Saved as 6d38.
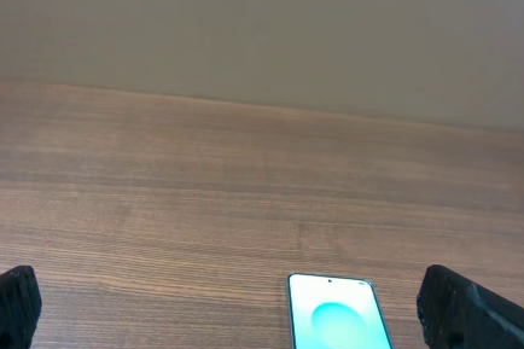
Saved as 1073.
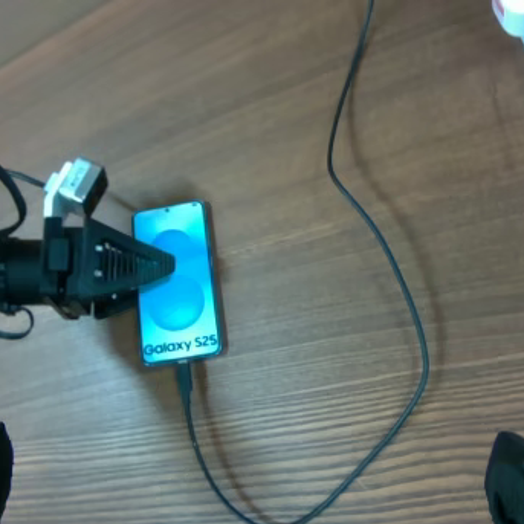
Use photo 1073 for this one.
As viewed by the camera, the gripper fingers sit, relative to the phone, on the right.
